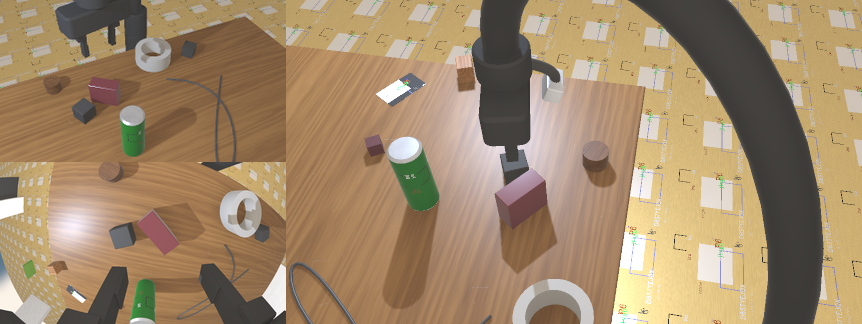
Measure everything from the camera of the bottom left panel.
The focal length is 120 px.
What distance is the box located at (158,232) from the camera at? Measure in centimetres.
19.4 cm
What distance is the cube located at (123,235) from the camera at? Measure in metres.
0.228 m
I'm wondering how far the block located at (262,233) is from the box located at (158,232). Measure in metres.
0.299 m
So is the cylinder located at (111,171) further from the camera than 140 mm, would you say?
yep
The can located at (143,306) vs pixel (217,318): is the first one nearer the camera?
yep
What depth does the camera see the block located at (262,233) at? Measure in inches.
7.6 in
